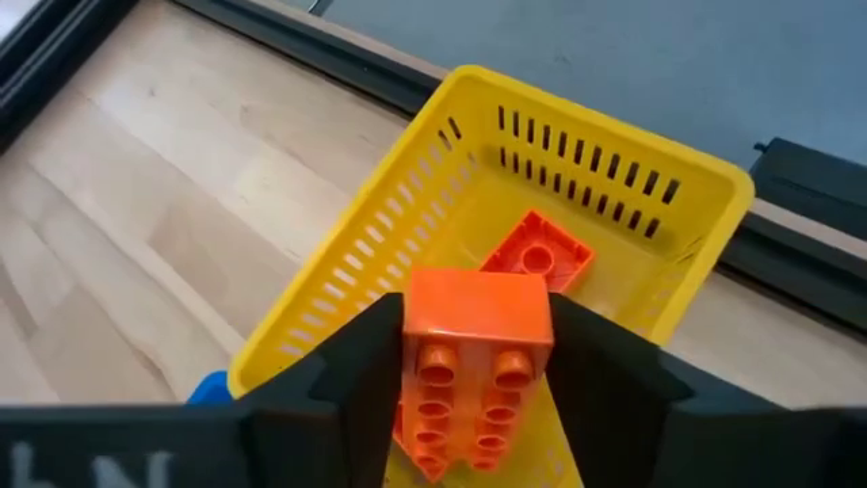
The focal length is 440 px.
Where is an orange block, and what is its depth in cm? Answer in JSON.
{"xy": [477, 319], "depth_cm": 9.0}
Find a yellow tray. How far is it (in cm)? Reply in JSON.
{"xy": [504, 151], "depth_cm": 19.5}
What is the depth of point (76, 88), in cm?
34.9
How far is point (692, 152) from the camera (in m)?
0.136
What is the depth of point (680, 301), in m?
0.124
